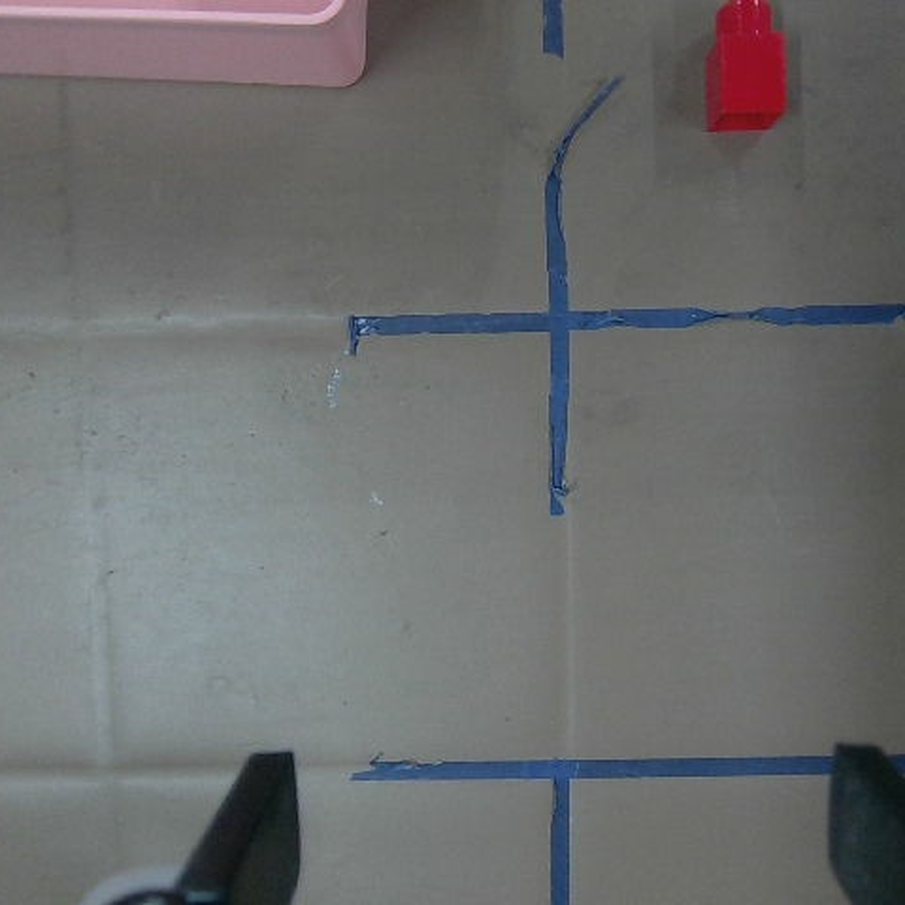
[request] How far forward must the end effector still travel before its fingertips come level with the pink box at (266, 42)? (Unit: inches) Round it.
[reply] The pink box at (266, 42): 9 inches.
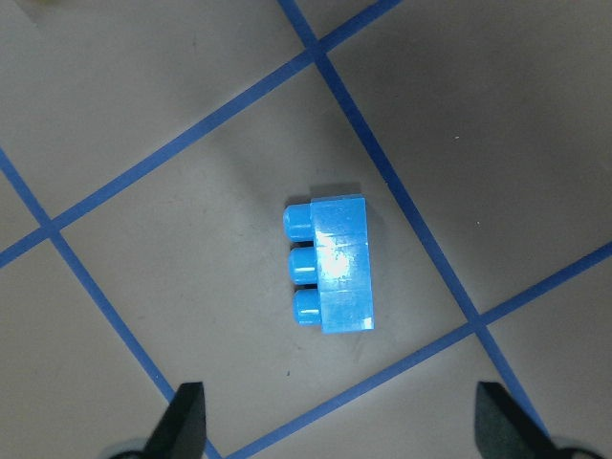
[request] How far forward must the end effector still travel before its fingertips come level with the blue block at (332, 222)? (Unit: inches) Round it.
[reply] The blue block at (332, 222): 5 inches.
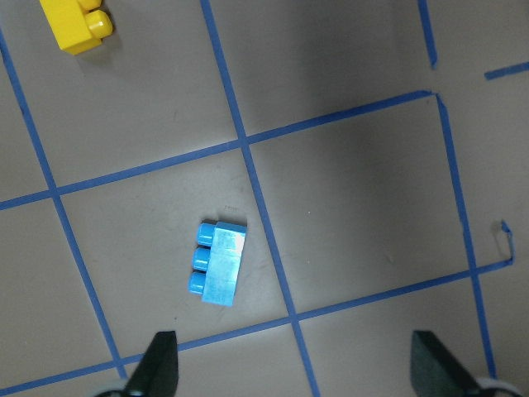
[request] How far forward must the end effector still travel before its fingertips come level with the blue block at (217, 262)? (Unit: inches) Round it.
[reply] The blue block at (217, 262): 11 inches.
